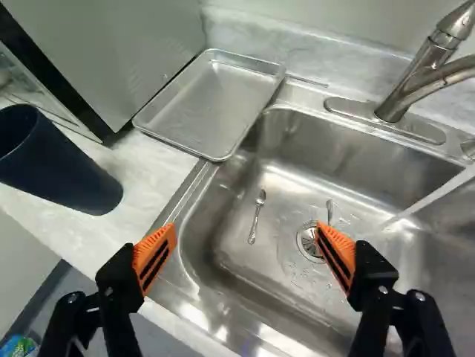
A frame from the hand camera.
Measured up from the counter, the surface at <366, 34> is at 9.6 cm.
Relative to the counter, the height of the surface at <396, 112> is 3.7 cm.
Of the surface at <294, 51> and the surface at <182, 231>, the surface at <182, 231> is lower.
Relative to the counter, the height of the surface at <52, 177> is 11.8 cm.
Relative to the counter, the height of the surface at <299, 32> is 8.2 cm.
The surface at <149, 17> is 14.5 cm above the counter.
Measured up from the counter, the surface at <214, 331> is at 0.0 cm.
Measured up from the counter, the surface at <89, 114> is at 8.7 cm.
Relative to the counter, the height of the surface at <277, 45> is 4.9 cm.
